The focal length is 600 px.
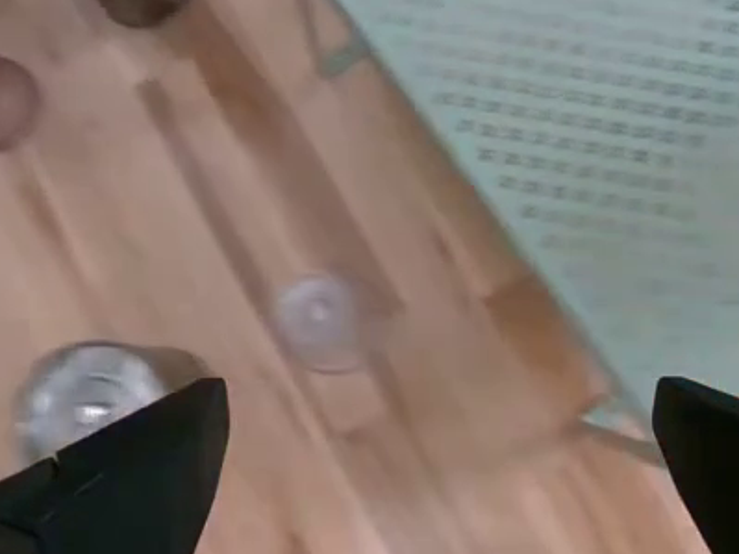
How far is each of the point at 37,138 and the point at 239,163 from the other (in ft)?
0.48

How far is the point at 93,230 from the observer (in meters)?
0.42

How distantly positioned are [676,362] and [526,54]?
150 millimetres

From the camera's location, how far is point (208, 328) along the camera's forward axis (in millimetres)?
403

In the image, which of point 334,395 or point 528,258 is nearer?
point 528,258

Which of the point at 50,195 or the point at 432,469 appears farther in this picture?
the point at 50,195

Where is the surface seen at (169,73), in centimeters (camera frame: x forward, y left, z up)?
(43.3, 14.0, 14.3)

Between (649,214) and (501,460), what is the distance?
0.19m

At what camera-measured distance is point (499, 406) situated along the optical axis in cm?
38.2

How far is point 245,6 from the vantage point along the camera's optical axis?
0.44 meters

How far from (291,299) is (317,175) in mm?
87

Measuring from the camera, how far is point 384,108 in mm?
419

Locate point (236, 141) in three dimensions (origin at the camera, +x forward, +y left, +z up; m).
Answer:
(0.422, 0.091, 0.093)

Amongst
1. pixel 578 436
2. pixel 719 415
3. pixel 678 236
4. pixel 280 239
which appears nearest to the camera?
pixel 719 415

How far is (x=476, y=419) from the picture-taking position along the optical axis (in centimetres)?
38.2

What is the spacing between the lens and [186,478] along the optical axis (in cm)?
8.8

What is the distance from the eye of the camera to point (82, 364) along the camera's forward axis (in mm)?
315

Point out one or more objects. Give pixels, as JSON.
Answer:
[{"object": "clear glass holder", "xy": [325, 319]}]
